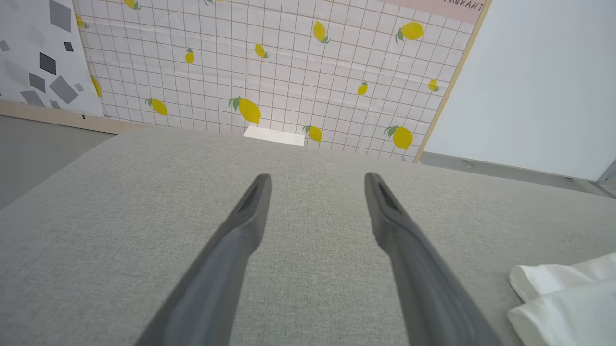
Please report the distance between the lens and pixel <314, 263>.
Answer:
0.213 m
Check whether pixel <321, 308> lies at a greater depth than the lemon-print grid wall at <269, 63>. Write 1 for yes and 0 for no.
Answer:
0
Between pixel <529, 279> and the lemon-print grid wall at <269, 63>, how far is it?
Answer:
0.806 m
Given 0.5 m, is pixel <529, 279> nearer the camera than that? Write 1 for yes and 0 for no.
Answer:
1
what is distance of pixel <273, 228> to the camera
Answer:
0.240 m
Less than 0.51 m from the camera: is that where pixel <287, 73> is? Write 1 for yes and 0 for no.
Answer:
0
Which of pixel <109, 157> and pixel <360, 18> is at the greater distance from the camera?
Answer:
Pixel <360, 18>
